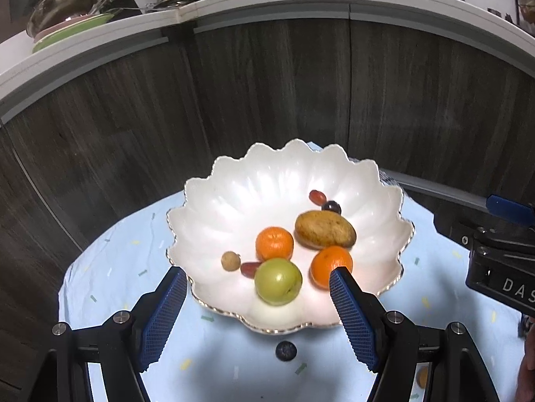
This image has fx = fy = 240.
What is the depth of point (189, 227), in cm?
28.8
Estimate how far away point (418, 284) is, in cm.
22.8
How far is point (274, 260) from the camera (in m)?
0.233
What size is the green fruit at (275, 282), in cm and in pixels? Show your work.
Actual size ≈ 4.8 cm
Edge pixels: (262, 300), (292, 262)
Size in the image = √((292 − 262)² + (300 − 262)²) = 48 px
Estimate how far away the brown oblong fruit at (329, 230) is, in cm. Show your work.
Actual size ≈ 7.2 cm
Edge pixels: (294, 230), (354, 230)
Size in the image = 354 − 294 = 60 px
Distance from the camera = focal length × actual size ÷ size in the image = 240 × 7.2 ÷ 60 = 28.8 cm
